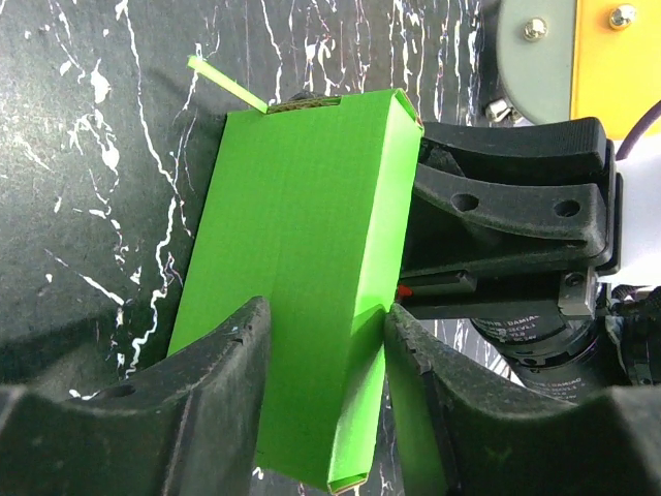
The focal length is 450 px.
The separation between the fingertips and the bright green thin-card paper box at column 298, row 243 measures 2.2 cm.
